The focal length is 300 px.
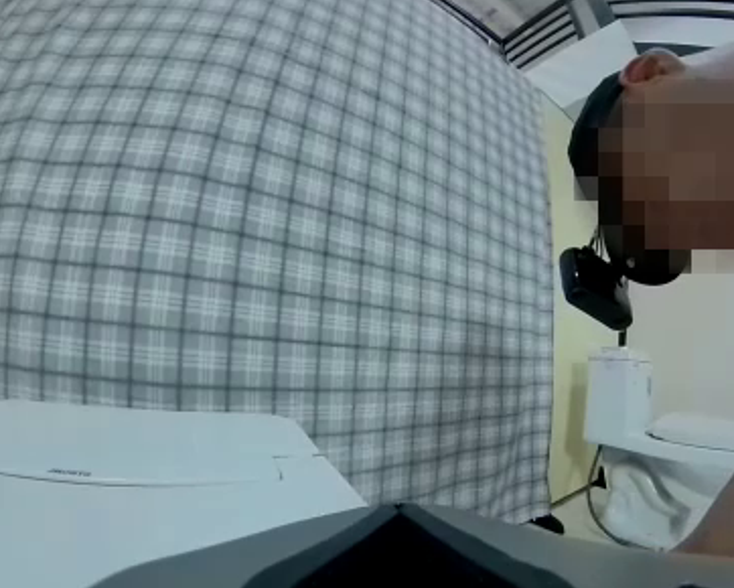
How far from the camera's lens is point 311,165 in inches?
22.20

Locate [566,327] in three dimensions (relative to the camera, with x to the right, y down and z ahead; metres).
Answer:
(0.719, 0.104, 0.964)

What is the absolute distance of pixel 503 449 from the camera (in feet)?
2.388

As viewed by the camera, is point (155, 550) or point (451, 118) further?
point (451, 118)

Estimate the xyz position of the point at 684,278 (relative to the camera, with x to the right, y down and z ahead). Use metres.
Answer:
(1.527, -0.138, 1.051)

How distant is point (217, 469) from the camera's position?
21.9cm

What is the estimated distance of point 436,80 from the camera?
30.91 inches

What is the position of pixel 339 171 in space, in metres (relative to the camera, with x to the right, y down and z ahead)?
(-0.055, -0.240, 0.592)

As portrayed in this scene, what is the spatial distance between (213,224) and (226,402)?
27.7cm

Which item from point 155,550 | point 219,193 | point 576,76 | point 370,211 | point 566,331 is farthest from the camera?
point 576,76

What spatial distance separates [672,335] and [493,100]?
1337 millimetres

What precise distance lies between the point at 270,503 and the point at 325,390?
33.9 centimetres

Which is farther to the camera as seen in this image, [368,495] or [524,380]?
[524,380]

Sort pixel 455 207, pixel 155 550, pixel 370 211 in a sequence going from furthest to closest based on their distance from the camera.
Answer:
1. pixel 455 207
2. pixel 370 211
3. pixel 155 550

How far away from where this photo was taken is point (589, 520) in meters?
0.763

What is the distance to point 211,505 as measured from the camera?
167 millimetres

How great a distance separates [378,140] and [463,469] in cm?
79.5

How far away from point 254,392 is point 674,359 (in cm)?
171.7

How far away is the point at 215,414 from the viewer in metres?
0.368

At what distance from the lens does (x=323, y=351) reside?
528 mm

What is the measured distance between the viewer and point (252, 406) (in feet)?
1.490

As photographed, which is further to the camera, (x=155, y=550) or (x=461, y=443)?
(x=461, y=443)

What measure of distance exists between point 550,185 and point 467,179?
1.616ft
